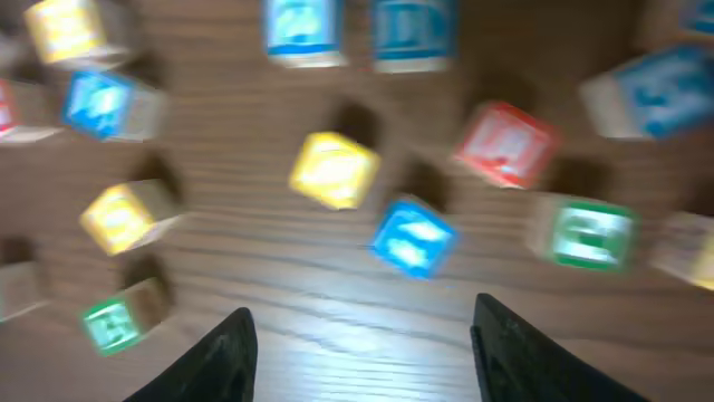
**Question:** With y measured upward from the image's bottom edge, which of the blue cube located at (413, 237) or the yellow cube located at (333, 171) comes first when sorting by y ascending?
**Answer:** the blue cube

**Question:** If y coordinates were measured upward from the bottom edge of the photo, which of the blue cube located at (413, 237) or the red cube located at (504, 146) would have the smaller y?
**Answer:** the blue cube

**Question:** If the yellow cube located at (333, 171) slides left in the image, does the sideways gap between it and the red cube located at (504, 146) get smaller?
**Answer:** no

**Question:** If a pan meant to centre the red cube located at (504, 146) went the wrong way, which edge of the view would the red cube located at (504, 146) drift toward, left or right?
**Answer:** right

